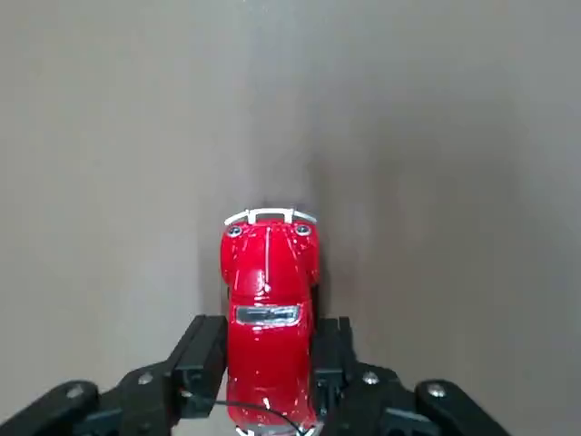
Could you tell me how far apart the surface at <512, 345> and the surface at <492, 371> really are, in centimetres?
1.7 centimetres
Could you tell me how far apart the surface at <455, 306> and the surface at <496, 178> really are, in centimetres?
6.7 centimetres
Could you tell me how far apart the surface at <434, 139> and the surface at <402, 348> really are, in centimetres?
10.7 centimetres
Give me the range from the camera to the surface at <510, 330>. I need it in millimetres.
174 millimetres
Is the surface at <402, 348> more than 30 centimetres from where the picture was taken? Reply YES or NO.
NO
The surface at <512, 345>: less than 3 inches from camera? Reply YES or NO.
NO
